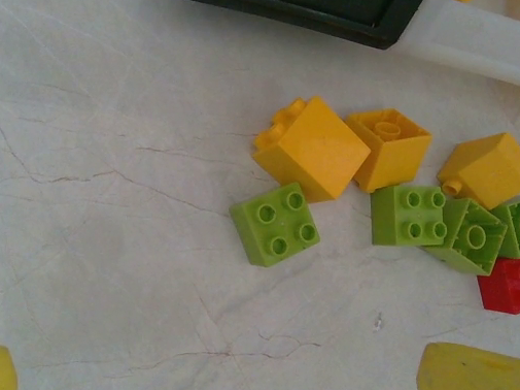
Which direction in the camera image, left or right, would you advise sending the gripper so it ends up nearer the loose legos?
right
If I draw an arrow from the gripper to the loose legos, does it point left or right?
right
